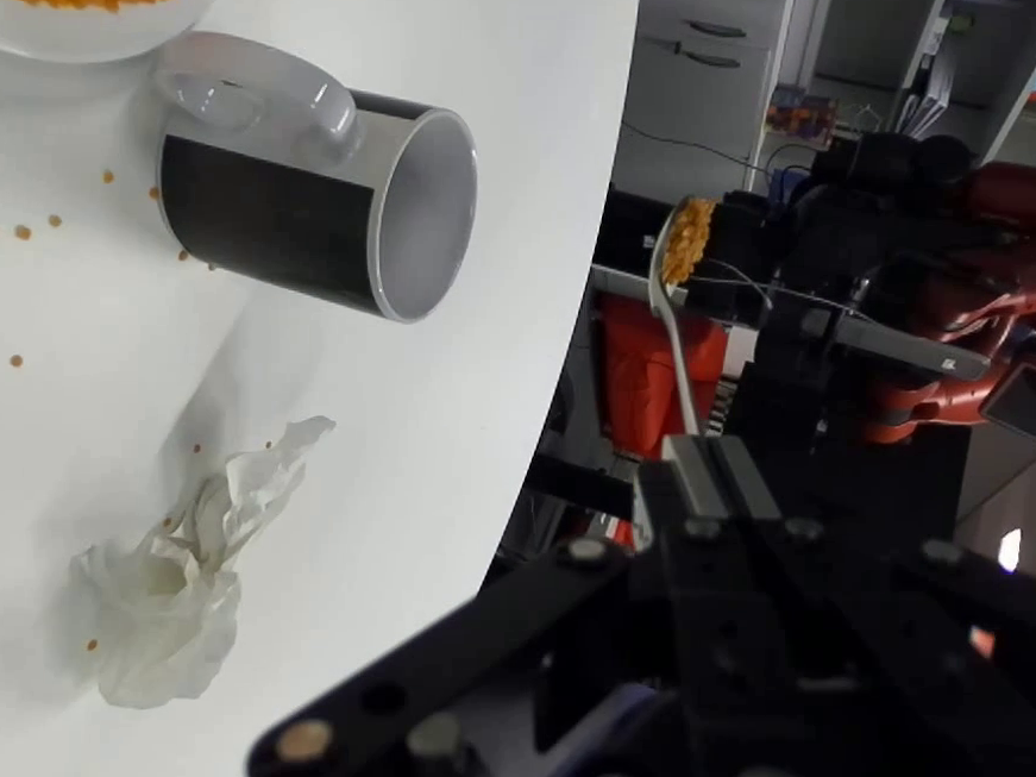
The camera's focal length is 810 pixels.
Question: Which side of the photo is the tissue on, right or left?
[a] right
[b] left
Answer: [b]

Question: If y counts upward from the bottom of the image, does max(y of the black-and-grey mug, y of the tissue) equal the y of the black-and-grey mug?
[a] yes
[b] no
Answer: [a]

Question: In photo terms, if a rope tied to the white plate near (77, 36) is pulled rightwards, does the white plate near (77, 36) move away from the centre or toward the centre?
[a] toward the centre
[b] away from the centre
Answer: [a]

